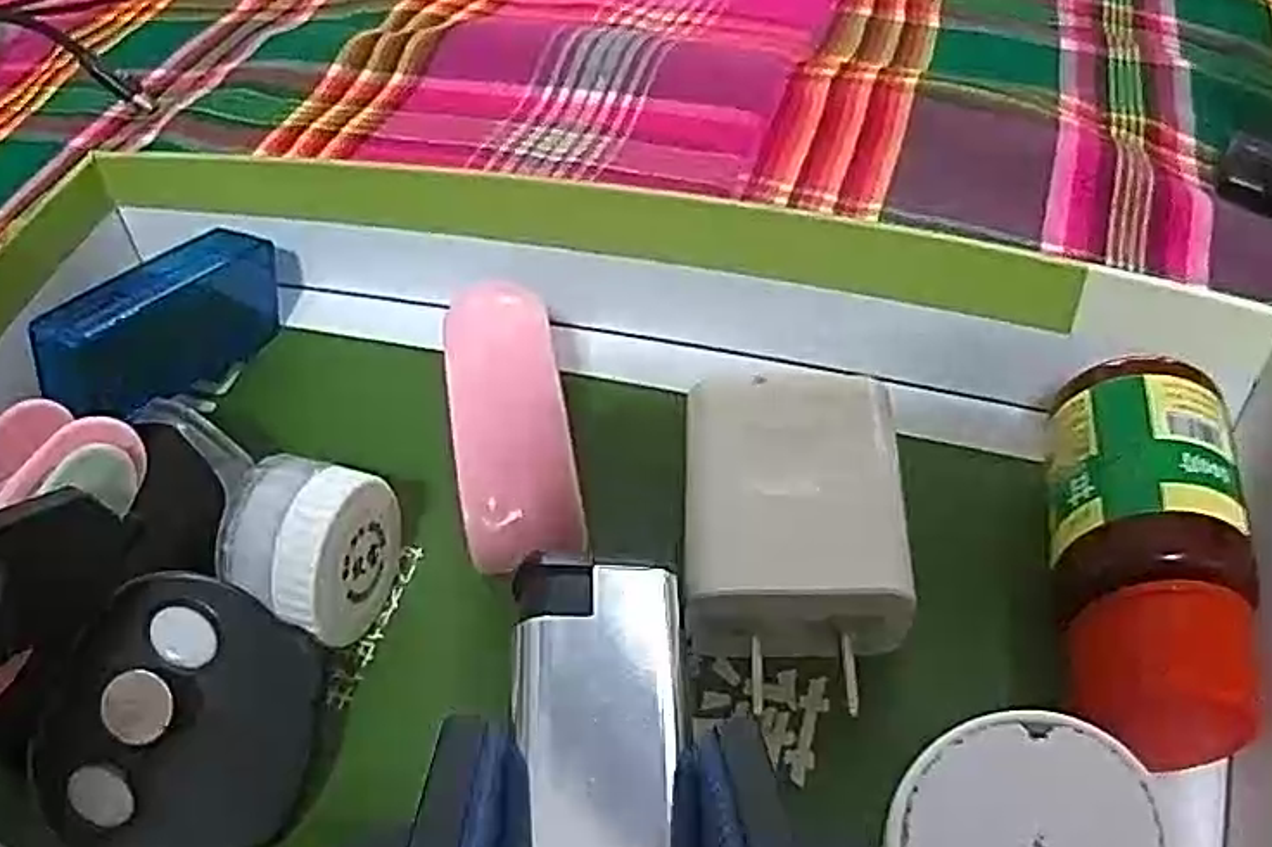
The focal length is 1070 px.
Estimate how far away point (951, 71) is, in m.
0.256
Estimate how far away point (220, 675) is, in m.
0.142
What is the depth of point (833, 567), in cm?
14.1
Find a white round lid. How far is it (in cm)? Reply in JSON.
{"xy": [1022, 842], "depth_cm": 10.3}
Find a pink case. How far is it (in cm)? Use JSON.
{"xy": [512, 453], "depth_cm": 15.7}
